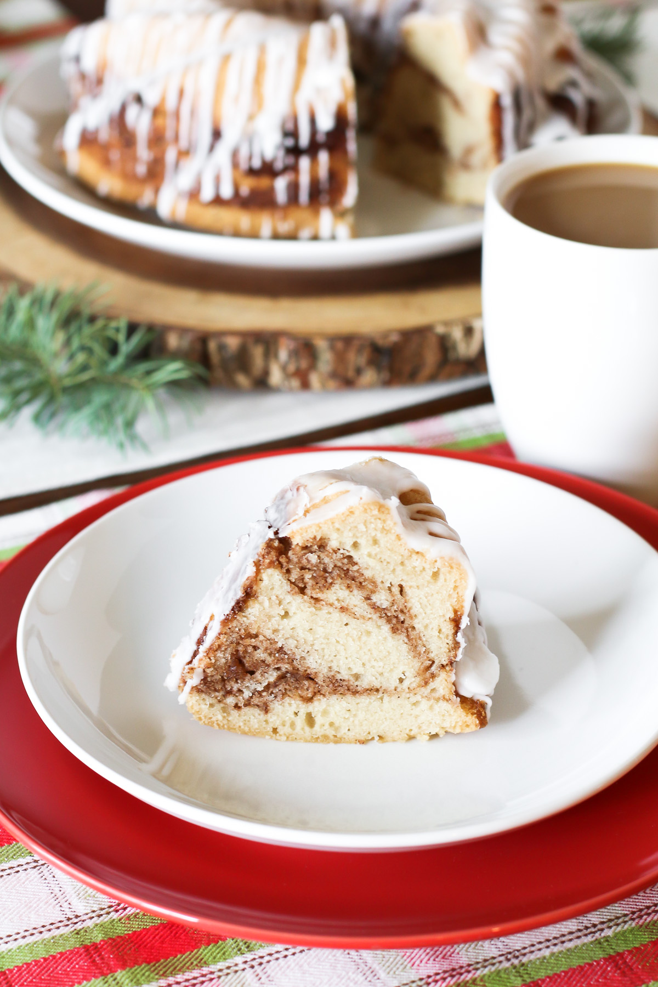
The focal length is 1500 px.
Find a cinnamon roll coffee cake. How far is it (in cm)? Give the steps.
Location: (340, 618)
Edge pixels: (166, 683), (471, 571)
Size in pixels = sqrt((471 - 166)**2 + (683 - 571)**2) = 325 px
Physical size ~ 9.8 cm
Depth = focal length * physical size / size in pixels = 1500 * 9.8 / 325 = 45.2 cm
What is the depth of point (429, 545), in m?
0.440
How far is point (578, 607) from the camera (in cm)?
48.1
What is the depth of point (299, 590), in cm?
45.1
